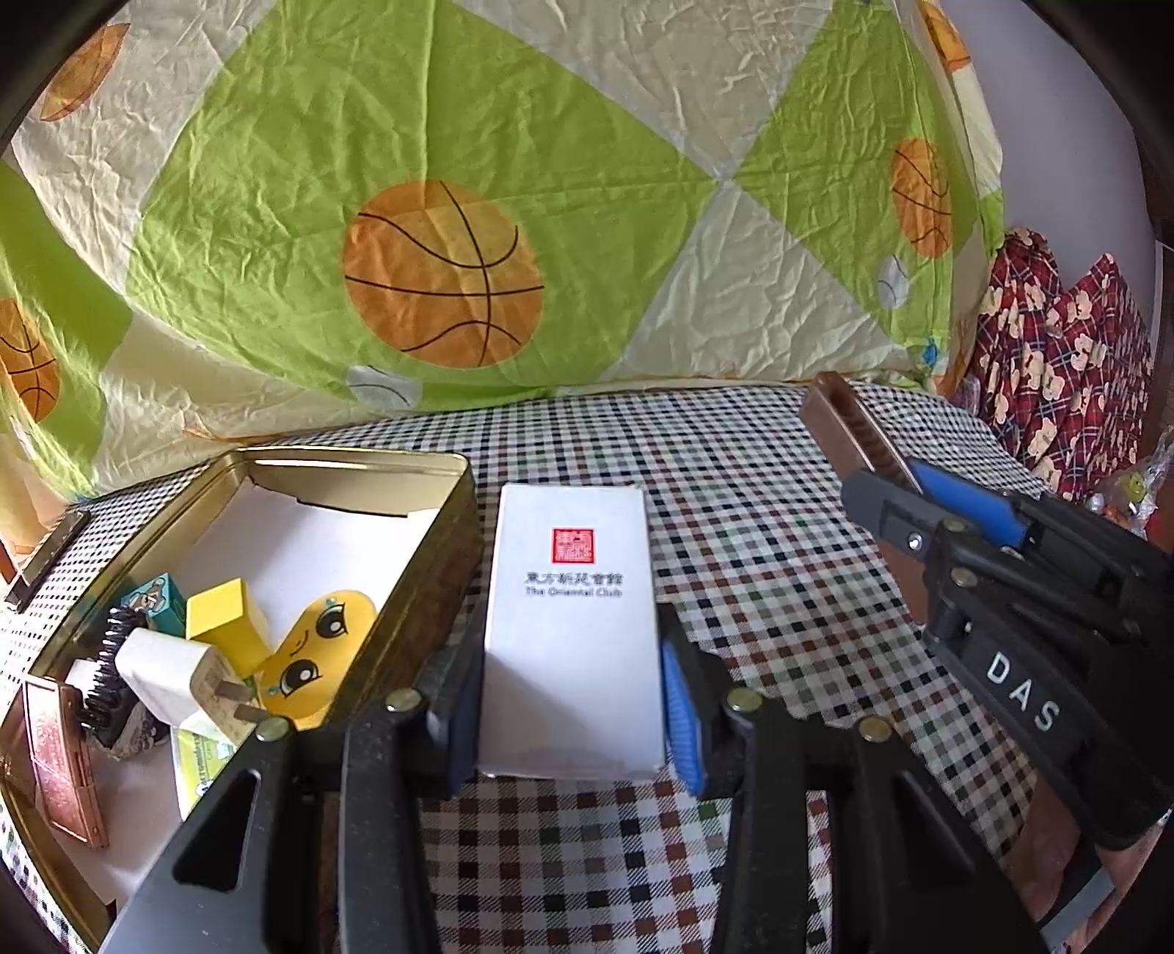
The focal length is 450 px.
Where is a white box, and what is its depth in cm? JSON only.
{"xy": [572, 654], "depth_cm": 9.6}
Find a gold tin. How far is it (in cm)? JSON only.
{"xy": [344, 478], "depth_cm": 24.8}
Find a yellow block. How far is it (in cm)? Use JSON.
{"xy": [226, 617], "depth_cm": 12.0}
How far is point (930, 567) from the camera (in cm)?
8.8
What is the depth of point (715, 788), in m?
0.065
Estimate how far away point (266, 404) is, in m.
0.337
